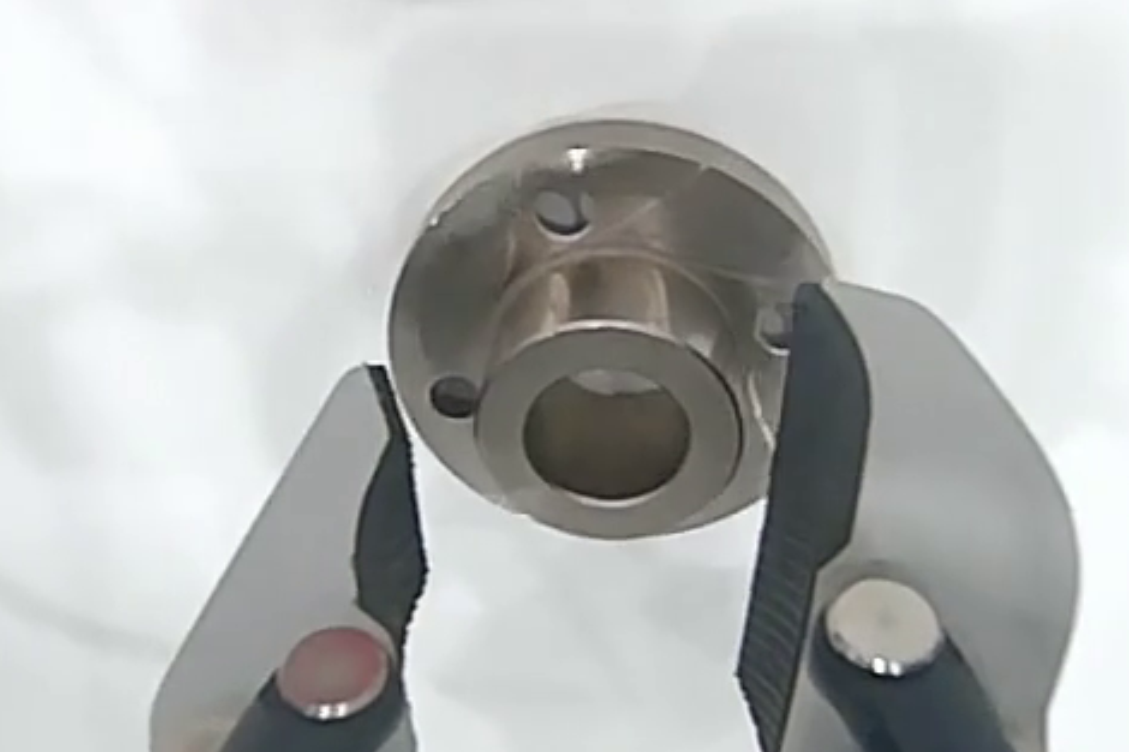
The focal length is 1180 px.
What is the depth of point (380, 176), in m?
0.139
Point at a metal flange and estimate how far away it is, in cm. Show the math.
Position in the image: (575, 258)
Opposite edges: (538, 522), (659, 124)
Span in the image = √((659 − 538)² + (522 − 124)²) = 416 px
Actual span ≈ 4.6 cm
Depth = focal length × actual span ÷ span in the image = 1180 × 4.6 ÷ 416 = 13.0 cm
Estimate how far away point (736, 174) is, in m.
0.129
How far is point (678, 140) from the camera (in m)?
0.131
